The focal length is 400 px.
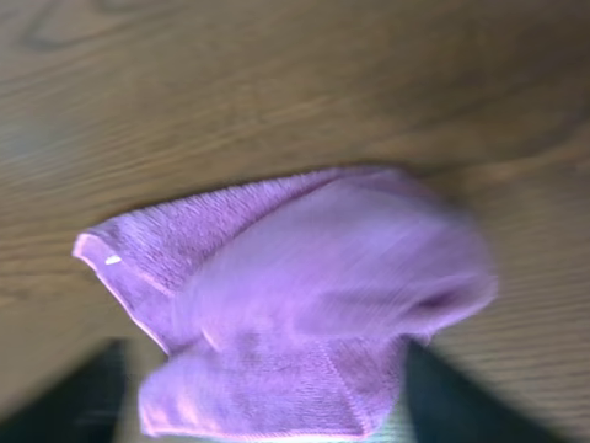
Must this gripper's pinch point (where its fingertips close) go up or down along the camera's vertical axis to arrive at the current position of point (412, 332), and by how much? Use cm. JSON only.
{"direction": "down", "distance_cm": 2.9}

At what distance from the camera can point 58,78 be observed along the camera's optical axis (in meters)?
0.341

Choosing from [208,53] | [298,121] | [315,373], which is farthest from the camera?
[208,53]

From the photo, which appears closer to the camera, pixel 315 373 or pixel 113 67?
pixel 315 373

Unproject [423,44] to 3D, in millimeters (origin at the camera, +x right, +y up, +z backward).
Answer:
(79, 109, -253)

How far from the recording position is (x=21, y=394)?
1.068 ft

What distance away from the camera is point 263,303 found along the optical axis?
25.7 cm

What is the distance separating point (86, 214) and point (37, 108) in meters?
0.120

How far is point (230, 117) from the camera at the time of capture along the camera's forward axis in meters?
0.288

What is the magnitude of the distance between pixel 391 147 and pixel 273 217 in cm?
8.7

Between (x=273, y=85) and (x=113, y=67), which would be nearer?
(x=273, y=85)

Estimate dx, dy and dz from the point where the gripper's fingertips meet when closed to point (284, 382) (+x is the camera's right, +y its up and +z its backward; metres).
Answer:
(0.002, -0.068, -0.160)

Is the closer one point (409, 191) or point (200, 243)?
point (409, 191)

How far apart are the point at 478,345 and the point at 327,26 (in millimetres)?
220

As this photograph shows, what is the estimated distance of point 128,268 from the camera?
29.7cm

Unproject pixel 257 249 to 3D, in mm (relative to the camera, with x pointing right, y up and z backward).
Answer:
(-25, -18, -264)

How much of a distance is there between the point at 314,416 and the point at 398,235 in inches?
4.81

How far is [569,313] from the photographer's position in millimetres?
220

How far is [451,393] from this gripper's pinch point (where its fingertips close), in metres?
0.044

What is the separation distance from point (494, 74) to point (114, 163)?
0.276 meters

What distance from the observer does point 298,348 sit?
0.253m

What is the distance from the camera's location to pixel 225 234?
0.280m

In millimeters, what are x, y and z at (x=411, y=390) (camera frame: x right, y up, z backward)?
(24, -36, -87)

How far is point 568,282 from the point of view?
8.73 inches

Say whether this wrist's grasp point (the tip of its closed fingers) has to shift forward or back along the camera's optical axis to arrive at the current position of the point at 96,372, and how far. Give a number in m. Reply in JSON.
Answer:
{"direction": "back", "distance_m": 0.024}

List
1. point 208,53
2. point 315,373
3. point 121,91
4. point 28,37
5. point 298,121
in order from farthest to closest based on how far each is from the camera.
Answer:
1. point 28,37
2. point 121,91
3. point 208,53
4. point 298,121
5. point 315,373

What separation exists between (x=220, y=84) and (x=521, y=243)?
0.221 m
